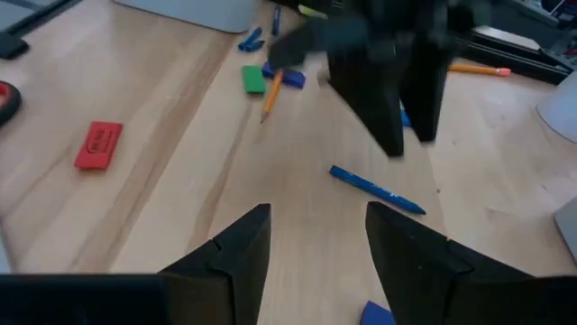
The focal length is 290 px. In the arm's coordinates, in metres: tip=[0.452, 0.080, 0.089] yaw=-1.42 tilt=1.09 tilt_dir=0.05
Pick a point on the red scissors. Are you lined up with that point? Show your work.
Red scissors: pixel (11, 103)
Spot straight below the gripper: (276, 296)
Error right in the picture: about -0.214 m
Error up in the picture: about 0.124 m
Picture right, in the arm's axes = (cos(yaw), sin(yaw)) = (cos(-1.42), sin(-1.42)) = (0.150, -0.989)
Picture up, in the arm's axes = (-sin(yaw), cos(yaw)) = (0.989, 0.150)
Move = error right * picture right + error up * picture up = -0.214 * (0.150, -0.989) + 0.124 * (0.989, 0.150) = (0.091, 0.230) m
Goal = tip + move = (0.452, 0.080) + (0.091, 0.230) = (0.543, 0.310) m
Distance to move = sqrt(0.091^2 + 0.230^2) = 0.247 m
Lined up (within 0.02 m)? 0.247 >= 0.02, so no
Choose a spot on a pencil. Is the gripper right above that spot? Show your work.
Pencil: pixel (273, 94)
Spot straight below the gripper: (276, 296)
Error right in the picture: about -0.011 m
Error up in the picture: about 0.192 m
Picture right, in the arm's axes = (cos(yaw), sin(yaw)) = (cos(-1.42), sin(-1.42)) = (0.150, -0.989)
Picture up, in the arm's axes = (-sin(yaw), cos(yaw)) = (0.989, 0.150)
Move = error right * picture right + error up * picture up = -0.011 * (0.150, -0.989) + 0.192 * (0.989, 0.150) = (0.188, 0.040) m
Goal = tip + move = (0.452, 0.080) + (0.188, 0.040) = (0.640, 0.120) m
Distance to move = sqrt(0.188^2 + 0.040^2) = 0.192 m
Lined up (within 0.02 m)? 0.192 >= 0.02, so no
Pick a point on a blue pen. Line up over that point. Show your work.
Blue pen: pixel (339, 172)
Spot straight below the gripper: (276, 296)
Error right in the picture: about 0.051 m
Error up in the picture: about 0.103 m
Picture right, in the arm's axes = (cos(yaw), sin(yaw)) = (cos(-1.42), sin(-1.42)) = (0.150, -0.989)
Picture up, in the arm's axes = (-sin(yaw), cos(yaw)) = (0.989, 0.150)
Move = error right * picture right + error up * picture up = 0.051 * (0.150, -0.989) + 0.103 * (0.989, 0.150) = (0.110, -0.035) m
Goal = tip + move = (0.452, 0.080) + (0.110, -0.035) = (0.562, 0.045) m
Distance to move = sqrt(0.110^2 + (-0.035)^2) = 0.115 m
Lined up before the move (within 0.02 m)? 0.115 >= 0.02, so no
